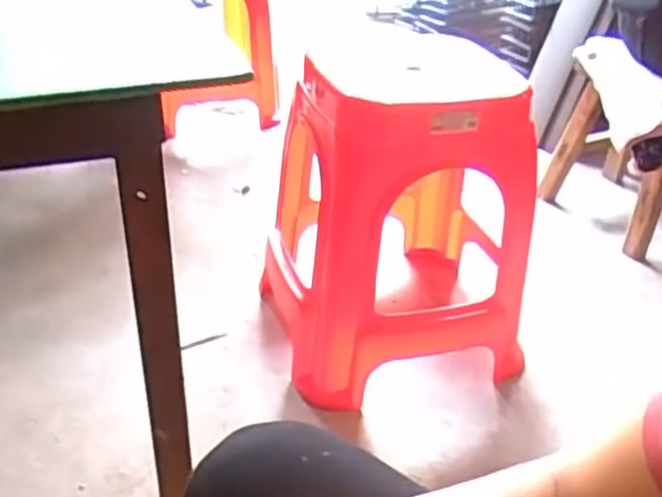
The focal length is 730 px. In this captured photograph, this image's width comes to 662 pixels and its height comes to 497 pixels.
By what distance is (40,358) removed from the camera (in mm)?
1205

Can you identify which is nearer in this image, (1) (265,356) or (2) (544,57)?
(1) (265,356)

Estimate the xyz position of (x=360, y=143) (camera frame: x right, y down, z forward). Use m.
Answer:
(0.039, -0.139, 0.962)

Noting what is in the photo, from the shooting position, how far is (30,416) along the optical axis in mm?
1120

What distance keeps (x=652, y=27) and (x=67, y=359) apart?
3.998 feet

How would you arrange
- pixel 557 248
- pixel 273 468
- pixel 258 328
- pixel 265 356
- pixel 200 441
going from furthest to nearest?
pixel 557 248
pixel 258 328
pixel 265 356
pixel 200 441
pixel 273 468

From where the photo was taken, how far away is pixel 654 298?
143.9 centimetres

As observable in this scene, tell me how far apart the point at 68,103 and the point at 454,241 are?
0.97 m

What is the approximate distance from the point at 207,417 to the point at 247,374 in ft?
0.40

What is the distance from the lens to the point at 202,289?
1.36 metres

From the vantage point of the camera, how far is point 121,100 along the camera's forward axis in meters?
0.56

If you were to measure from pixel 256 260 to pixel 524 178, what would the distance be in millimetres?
625

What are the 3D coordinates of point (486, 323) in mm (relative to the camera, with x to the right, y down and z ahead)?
(242, 118, 1129)

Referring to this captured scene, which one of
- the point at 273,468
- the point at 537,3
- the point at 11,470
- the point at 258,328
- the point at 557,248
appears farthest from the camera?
the point at 537,3

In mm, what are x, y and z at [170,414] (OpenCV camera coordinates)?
(-167, 174, 765)

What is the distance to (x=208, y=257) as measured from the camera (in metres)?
1.43

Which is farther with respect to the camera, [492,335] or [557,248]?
[557,248]

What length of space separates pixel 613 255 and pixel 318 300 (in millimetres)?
799

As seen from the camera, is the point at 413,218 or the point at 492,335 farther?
the point at 413,218

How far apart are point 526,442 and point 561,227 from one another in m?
0.72

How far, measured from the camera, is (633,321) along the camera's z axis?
4.492 ft

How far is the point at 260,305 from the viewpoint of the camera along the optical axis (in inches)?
54.25

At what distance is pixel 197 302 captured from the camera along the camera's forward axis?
1314mm
